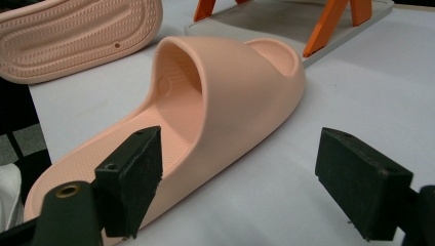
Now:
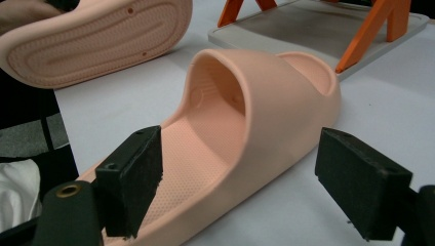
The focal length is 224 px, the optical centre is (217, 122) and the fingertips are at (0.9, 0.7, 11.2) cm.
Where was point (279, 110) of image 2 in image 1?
[238, 91]
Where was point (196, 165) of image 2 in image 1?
[162, 148]
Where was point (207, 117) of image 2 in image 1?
[177, 105]
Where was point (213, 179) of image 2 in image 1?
[177, 159]
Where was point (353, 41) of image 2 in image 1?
[317, 25]
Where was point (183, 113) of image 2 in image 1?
[151, 101]
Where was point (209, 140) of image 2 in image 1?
[177, 126]
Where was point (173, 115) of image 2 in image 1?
[142, 104]
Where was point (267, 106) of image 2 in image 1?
[224, 87]
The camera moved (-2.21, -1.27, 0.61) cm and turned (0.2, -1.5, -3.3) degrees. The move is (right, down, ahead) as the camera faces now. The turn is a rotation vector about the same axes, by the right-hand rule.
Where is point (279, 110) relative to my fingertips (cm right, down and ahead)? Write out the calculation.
In image 1: (238, 91)
Lens distortion: small
Corrected for the turn = (238, 91) rotated by (-0.2, 1.5, 3.3) degrees = (246, 93)
Parallax in x = 246 - 279 = -33 px
Pixels from centre = 246 - 217 = 29 px
Depth = (focal length · move right - pixels from centre · move ahead) / parallax = (224 · (-2.21) - 29 · 0.61) / (-33) = (-495.04 - 17.69) / (-33) = -512.73 / (-33) = 15.5 cm
Right of the camera = (x - centre x) · depth / focal length = (279 - 217) · 15.5 / 224 = 4.3 cm
Down from the camera = (y - centre y) · depth / focal length = (110 - 122) · 15.5 / 224 = -0.8 cm
Offset = (right, down, depth) - fingertips = (4.3, -0.8, 15.5) - (0.9, 0.7, 11.2) = (3.4, -1.5, 4.3) cm
Between the fingers? no
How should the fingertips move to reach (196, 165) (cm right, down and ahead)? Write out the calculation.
In image 1: (162, 148)
Lens distortion: small
Corrected for the turn = (162, 148) rotated by (-0.2, 1.5, 3.3) degrees = (167, 146)
Parallax in x = 167 - 196 = -29 px
Pixels from centre = 167 - 217 = -50 px
Depth = (focal length · move right - pixels from centre · move ahead) / parallax = (224 · (-2.21) - (-50) · 0.61) / (-29) = (-495.04 - (-30.5)) / (-29) = -464.54 / (-29) = 16.0 cm
Right of the camera = (x - centre x) · depth / focal length = (196 - 217) · 16.0 / 224 = -1.5 cm
Down from the camera = (y - centre y) · depth / focal length = (165 - 122) · 16.0 / 224 = 3.1 cm
Offset = (right, down, depth) - fingertips = (-1.5, 3.1, 16.0) - (0.9, 0.7, 11.2) = (-2.4, 2.4, 4.8) cm
Between the fingers? no
